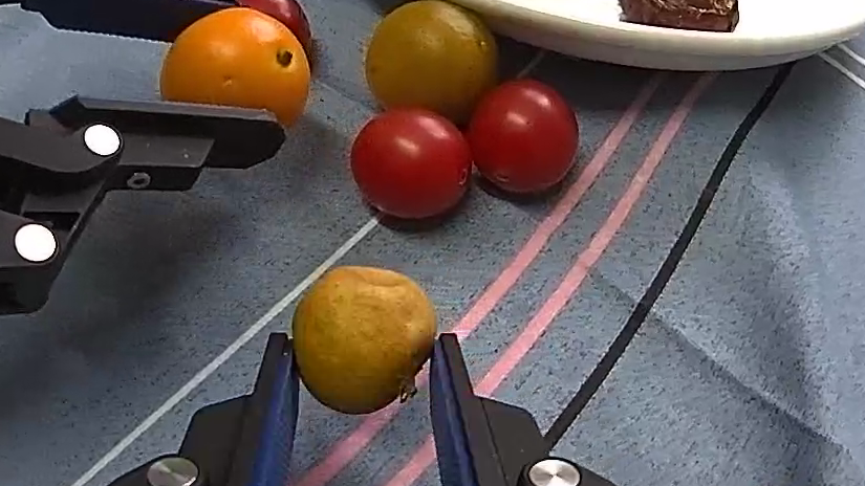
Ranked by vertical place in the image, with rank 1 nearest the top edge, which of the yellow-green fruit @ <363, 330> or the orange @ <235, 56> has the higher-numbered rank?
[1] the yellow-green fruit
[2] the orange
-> 1
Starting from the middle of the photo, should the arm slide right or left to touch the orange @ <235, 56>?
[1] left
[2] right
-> 1
